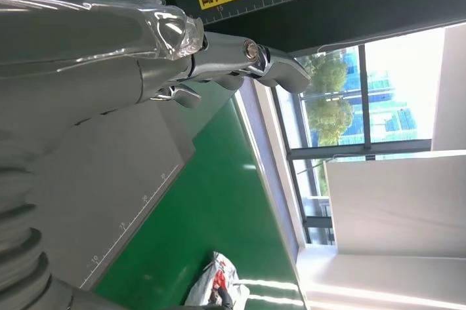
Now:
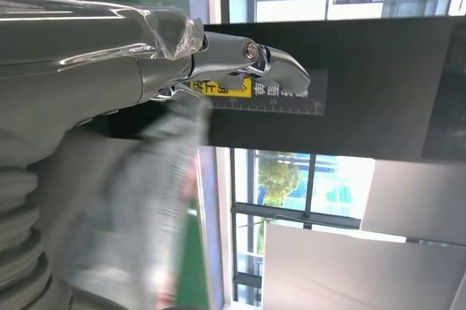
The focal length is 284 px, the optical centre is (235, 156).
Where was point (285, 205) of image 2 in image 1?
[342, 143]
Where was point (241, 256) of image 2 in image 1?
[306, 201]
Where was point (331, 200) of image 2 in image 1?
[392, 130]
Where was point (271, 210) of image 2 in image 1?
[328, 150]
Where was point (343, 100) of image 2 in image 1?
out of view
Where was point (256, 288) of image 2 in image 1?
[328, 228]
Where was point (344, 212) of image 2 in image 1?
[410, 136]
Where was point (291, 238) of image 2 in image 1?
[355, 173]
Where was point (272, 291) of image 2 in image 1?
[345, 228]
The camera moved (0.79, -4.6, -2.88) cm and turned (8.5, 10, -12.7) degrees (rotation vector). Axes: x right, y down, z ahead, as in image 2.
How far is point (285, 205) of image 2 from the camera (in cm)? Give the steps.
Same point in image 1: (342, 143)
Lens distortion: small
With the camera's turn undone = (342, 143) rotated by (-8.5, -10, 12.7) degrees = (285, 202)
Parallax in y = 202 − 205 = -3 px, too small to triangulate
Depth ≈ 300.7 cm
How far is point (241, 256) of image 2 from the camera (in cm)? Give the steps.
Same point in image 1: (306, 201)
Lens distortion: small
With the camera's turn undone = (306, 201) rotated by (-8.5, -10, 12.7) degrees = (241, 253)
Parallax in y = 253 − 256 = -3 px, too small to triangulate
Depth ≈ 347.6 cm
